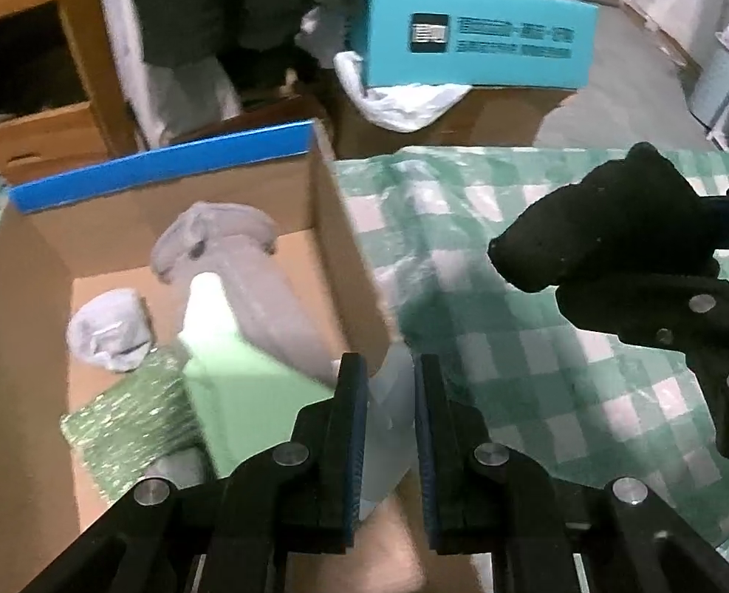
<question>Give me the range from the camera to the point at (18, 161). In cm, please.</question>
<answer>66.0 centimetres.</answer>
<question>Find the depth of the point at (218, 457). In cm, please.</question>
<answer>22.4 centimetres.</answer>
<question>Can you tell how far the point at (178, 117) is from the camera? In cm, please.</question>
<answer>67.9 centimetres.</answer>
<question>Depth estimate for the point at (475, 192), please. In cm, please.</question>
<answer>37.5 centimetres.</answer>
